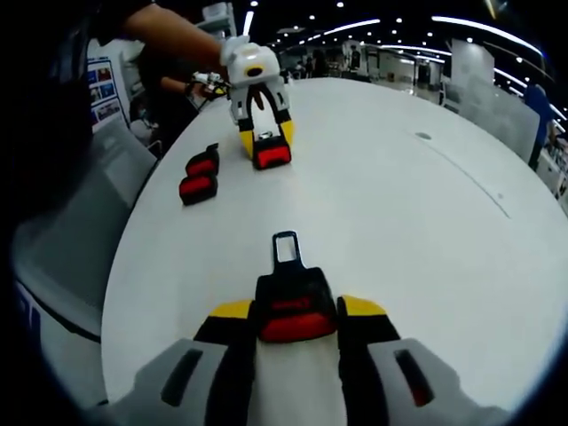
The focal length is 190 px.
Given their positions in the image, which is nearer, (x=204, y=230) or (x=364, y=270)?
(x=364, y=270)

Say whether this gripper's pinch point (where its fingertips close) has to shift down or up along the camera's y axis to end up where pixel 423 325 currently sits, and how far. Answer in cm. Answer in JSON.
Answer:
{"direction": "down", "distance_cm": 1.9}

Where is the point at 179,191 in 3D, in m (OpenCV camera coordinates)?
(-0.146, -0.033, 0.212)

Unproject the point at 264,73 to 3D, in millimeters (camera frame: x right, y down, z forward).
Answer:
(-38, -207, 209)

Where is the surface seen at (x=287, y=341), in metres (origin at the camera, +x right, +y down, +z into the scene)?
(-0.002, 0.076, 0.096)

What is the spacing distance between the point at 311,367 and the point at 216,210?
19.1 centimetres

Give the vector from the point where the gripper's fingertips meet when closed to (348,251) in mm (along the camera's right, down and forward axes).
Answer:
(45, -32, 28)

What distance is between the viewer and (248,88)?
24.3 cm

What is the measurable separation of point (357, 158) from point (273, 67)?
18.4cm

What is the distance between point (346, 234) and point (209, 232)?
142 millimetres

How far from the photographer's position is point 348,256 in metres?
0.150

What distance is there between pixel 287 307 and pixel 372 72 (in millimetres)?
6586

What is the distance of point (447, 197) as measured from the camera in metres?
0.179

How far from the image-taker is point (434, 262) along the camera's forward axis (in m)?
0.128

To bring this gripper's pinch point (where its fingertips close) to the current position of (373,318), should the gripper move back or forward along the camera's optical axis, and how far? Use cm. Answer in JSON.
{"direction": "back", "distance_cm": 5.1}

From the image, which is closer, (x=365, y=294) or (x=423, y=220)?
(x=365, y=294)

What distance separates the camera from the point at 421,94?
11.319 ft

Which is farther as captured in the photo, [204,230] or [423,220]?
[204,230]

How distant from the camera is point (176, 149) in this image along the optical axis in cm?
42.7

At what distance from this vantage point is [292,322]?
0.312 feet

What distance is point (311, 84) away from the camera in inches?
38.83

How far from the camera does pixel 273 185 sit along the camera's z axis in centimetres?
23.1

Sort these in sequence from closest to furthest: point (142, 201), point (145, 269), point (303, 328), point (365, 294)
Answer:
point (303, 328)
point (365, 294)
point (145, 269)
point (142, 201)

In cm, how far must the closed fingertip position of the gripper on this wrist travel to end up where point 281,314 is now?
2.9

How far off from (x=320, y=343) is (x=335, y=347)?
0.036 feet

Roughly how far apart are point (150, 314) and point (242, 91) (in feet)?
1.058

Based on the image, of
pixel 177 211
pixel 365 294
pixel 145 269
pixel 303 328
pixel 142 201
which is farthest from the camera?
pixel 142 201
